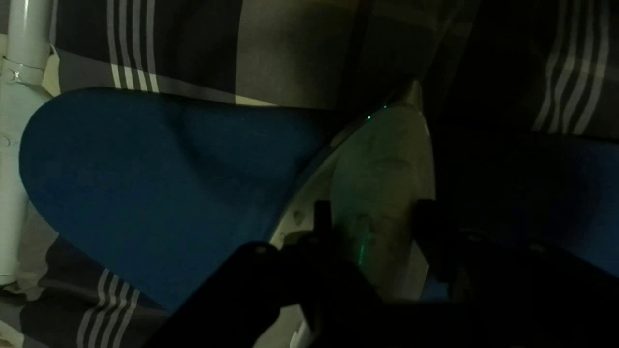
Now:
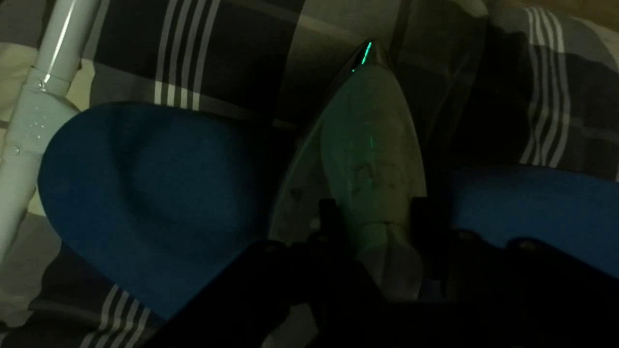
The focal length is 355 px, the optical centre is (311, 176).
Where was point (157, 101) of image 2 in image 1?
[118, 85]
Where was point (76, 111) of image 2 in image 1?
[49, 97]
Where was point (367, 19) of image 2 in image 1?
out of view
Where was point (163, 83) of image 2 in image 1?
[119, 66]
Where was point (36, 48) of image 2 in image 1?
[6, 37]
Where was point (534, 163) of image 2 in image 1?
[551, 130]
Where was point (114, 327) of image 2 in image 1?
[111, 304]
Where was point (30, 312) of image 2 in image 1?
[41, 288]
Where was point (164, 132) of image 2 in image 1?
[122, 120]
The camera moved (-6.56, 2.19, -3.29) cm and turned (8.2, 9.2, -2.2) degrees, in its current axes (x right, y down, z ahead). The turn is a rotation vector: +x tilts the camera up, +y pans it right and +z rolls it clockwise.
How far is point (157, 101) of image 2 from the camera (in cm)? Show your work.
Match in image 1: (118, 85)
Lens distortion: small
Corrected for the turn = (118, 85) rotated by (-8.2, -9.2, 2.2) degrees = (47, 122)
Disparity in x = 47 - 157 = -110 px
Pixels from centre = 47 - 311 = -264 px
Depth = (focal length × move right - pixels from centre × move ahead) / disparity = (355 × (-6.56) - (-264) × (-3.29)) / (-110) = (-2328.8 - 868.56) / (-110) = -3197.36 / (-110) = 29.1 cm
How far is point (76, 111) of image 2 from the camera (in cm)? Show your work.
Match in image 1: (49, 97)
Lens distortion: small
Corrected for the turn = (49, 97) rotated by (-8.2, -9.2, 2.2) degrees = (-40, 129)
Disparity in x = -40 - 76 = -116 px
Pixels from centre = -40 - 311 = -351 px
Depth = (focal length × move right - pixels from centre × move ahead) / disparity = (355 × (-6.56) - (-351) × (-3.29)) / (-116) = (-2328.8 - 1154.79) / (-116) = -3483.59 / (-116) = 30.0 cm
